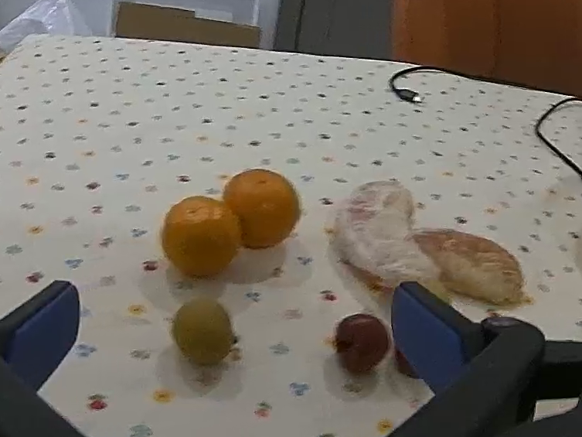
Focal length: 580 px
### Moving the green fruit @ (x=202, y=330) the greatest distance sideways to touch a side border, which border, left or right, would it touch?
right

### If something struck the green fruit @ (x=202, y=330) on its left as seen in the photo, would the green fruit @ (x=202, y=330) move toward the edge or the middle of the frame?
the middle

